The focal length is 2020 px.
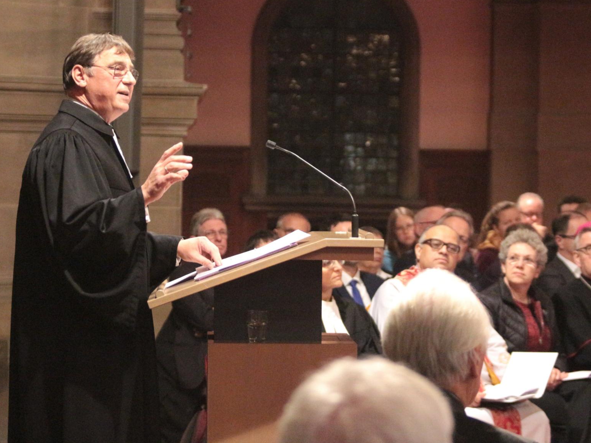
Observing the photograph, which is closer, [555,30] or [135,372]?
[135,372]

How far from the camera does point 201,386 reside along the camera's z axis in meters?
9.93

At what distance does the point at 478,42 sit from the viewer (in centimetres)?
2888

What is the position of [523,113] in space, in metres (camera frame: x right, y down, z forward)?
(3.18, -1.51, 28.16)

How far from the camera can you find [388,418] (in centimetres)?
252

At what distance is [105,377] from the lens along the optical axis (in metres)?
6.03

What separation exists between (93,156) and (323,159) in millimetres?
23011

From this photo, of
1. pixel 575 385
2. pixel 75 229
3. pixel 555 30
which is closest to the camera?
pixel 75 229

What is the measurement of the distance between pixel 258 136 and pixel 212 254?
22.6m

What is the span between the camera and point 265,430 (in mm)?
6257

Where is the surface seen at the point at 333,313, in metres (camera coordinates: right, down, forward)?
(0.19, 0.46, 10.18)

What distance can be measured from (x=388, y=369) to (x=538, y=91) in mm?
25489

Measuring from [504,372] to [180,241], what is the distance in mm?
3925

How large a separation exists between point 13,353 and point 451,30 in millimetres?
23289

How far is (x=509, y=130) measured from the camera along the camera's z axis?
28.2 metres

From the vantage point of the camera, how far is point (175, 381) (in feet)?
32.7

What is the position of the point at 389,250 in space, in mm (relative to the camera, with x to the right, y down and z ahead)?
(766, 233, 16473)

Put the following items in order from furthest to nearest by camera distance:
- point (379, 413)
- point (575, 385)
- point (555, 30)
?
point (555, 30)
point (575, 385)
point (379, 413)

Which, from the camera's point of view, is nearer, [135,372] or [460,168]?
[135,372]

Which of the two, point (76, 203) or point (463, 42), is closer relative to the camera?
point (76, 203)

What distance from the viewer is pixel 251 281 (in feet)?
21.1

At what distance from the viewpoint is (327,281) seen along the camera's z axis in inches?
405

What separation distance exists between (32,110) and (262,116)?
54.7ft
